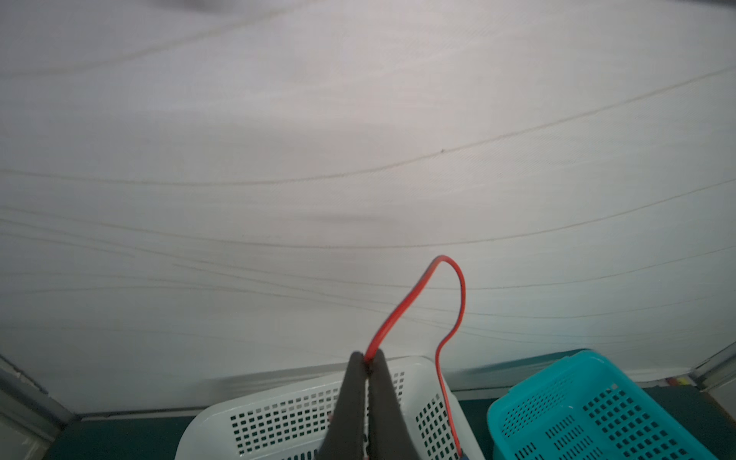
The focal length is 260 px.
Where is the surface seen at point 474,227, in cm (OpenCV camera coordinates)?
(11.2, 0.7, 25.7)

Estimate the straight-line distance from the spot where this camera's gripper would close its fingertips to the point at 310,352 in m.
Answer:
0.31

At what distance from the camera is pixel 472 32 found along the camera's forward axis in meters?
0.16

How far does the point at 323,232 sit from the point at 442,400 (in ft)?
0.97

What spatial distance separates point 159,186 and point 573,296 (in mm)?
484

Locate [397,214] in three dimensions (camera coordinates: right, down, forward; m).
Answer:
(0.032, -0.006, 0.240)

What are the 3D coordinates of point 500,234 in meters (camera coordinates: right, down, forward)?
(0.142, 0.013, 0.267)

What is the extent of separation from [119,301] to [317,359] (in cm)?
24.3

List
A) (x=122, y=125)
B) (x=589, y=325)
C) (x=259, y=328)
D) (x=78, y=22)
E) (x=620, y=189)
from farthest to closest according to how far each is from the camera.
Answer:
1. (x=589, y=325)
2. (x=259, y=328)
3. (x=620, y=189)
4. (x=122, y=125)
5. (x=78, y=22)

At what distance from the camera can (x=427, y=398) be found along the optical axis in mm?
384

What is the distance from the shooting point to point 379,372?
0.265ft

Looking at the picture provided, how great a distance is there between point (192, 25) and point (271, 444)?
1.554ft

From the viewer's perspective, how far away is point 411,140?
7.84 inches

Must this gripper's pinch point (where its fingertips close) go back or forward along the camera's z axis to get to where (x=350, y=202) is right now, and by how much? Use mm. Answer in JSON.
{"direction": "forward", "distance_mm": 133}

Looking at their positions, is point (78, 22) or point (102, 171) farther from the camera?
point (102, 171)

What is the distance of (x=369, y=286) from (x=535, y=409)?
388 millimetres

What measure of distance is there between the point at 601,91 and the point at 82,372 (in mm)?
631

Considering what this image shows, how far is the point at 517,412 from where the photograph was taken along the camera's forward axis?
403 millimetres

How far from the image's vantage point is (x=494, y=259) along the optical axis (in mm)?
290

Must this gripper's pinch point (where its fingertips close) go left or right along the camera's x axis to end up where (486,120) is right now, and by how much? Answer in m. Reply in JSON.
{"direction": "right", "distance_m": 0.094}

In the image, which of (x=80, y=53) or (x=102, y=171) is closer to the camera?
(x=80, y=53)

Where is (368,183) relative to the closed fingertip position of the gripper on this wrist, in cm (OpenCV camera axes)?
(0.6, -8.1, 12.3)

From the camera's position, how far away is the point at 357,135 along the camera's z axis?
193 mm

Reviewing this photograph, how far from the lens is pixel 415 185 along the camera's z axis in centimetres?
22.3

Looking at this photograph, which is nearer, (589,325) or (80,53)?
(80,53)

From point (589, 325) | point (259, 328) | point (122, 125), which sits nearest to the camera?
point (122, 125)

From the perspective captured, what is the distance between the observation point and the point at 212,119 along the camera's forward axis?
7.03 inches
